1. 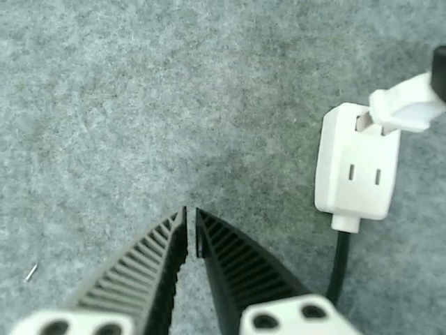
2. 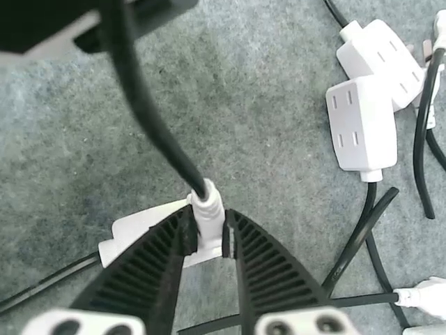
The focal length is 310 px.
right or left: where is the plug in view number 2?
Right
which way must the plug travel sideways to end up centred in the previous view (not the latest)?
Left
